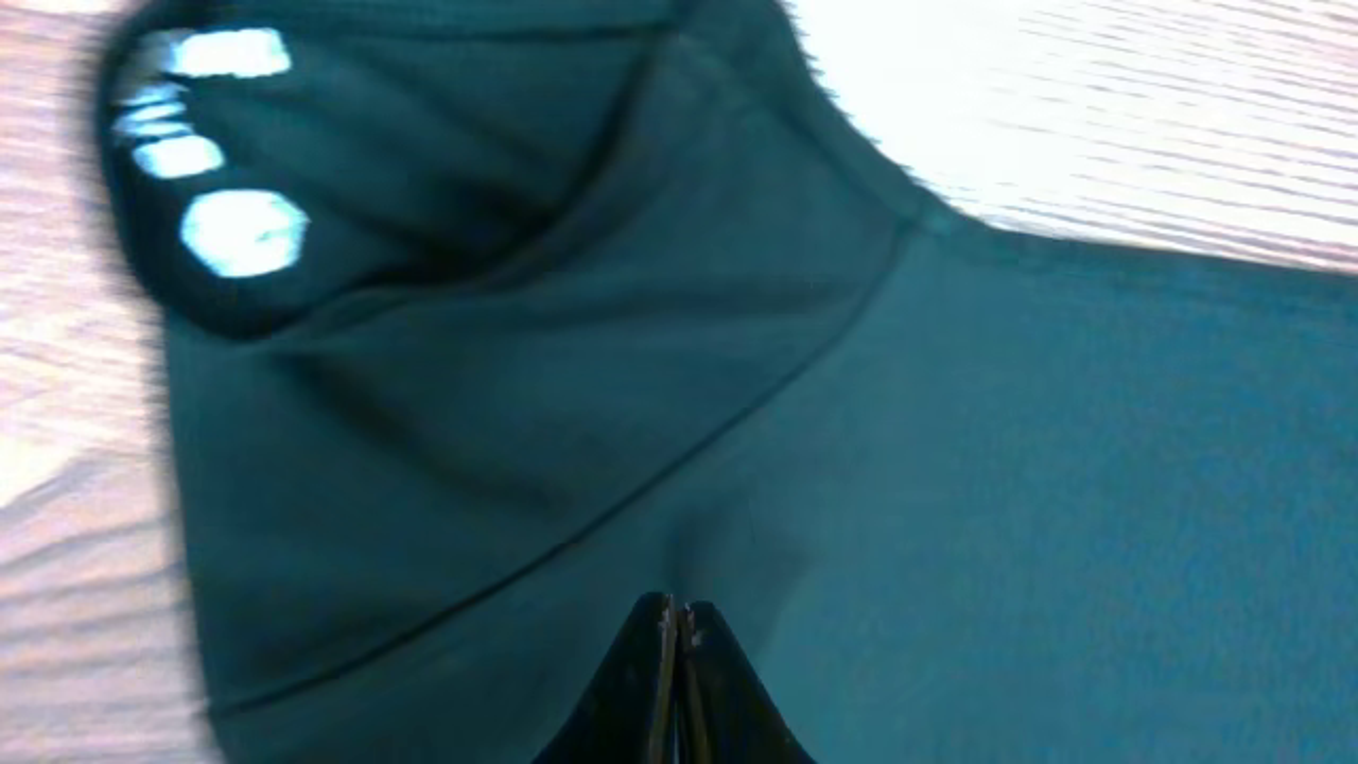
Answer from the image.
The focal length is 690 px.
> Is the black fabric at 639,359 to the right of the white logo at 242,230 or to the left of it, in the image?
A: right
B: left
A: right
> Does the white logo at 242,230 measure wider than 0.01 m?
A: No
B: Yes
B: Yes
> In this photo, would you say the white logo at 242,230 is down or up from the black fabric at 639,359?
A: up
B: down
A: up
